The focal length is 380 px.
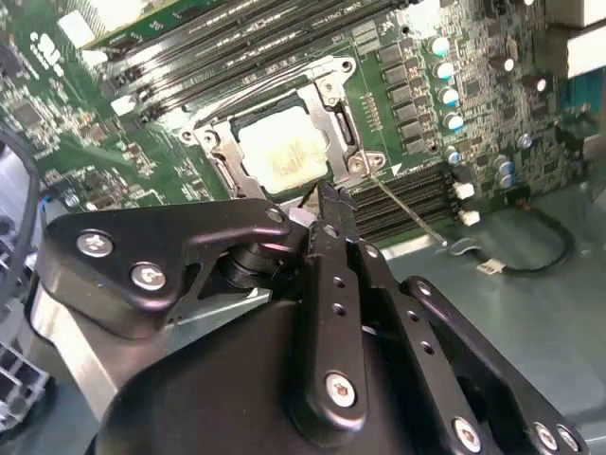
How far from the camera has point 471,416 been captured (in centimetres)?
6.9

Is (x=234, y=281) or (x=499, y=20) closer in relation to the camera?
(x=234, y=281)

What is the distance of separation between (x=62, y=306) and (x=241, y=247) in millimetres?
47

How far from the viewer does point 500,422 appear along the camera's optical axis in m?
0.084

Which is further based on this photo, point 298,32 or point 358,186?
point 358,186

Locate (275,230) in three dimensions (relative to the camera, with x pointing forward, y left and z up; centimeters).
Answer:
(10.7, 0.7, -0.1)

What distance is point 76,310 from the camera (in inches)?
2.63

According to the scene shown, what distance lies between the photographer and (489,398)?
0.298 feet

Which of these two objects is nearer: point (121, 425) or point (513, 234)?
point (121, 425)

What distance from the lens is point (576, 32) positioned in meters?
0.160

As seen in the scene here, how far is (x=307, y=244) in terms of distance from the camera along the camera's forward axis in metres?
0.116

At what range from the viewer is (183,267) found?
0.076 meters

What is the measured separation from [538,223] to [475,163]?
5.0 cm

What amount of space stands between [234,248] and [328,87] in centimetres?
12.0

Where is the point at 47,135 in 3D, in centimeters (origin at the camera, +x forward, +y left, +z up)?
(20.8, 14.2, 5.1)

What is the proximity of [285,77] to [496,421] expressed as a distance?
0.556 feet

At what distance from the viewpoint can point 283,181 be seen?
8.53 inches

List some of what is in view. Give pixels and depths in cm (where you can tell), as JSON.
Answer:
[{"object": "cpu cover", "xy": [343, 128], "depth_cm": 20.3}, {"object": "thin wire locking lever", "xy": [407, 211]}]
